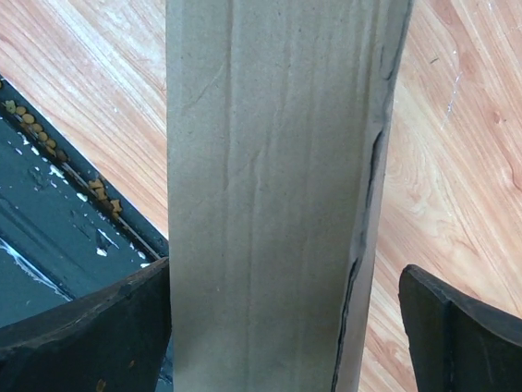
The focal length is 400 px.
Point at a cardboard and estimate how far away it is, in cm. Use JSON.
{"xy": [282, 65], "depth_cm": 10.8}
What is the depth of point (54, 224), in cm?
28.1
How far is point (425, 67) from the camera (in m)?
0.295
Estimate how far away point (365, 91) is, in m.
0.105
